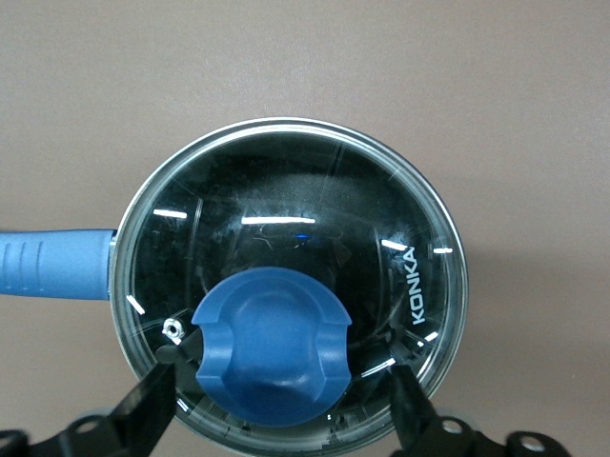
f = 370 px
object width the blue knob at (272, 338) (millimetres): 52
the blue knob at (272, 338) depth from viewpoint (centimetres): 13.5
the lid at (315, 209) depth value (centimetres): 17.0
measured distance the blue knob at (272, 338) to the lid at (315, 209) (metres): 0.063
